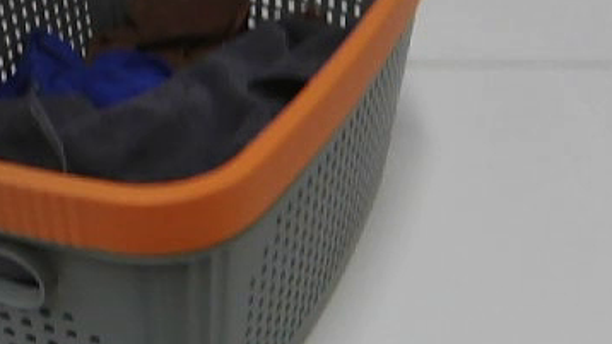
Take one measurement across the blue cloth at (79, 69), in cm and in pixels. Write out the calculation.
Physical span: about 9.7 cm
Edge pixels: (20, 65), (168, 77)
Span in the image = sqrt((168 - 20)^2 + (77 - 65)^2) = 148 px
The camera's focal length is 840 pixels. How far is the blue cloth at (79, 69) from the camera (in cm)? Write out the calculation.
Distance from the camera = focal length * physical span / span in the image = 840 * 9.7 / 148 = 55.1 cm
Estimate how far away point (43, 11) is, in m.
0.574
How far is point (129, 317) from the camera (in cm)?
33.3
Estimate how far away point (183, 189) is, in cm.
28.8
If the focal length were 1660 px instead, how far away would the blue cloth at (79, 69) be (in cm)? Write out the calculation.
Distance from the camera = focal length * physical span / span in the image = 1660 * 9.7 / 148 = 108.8 cm
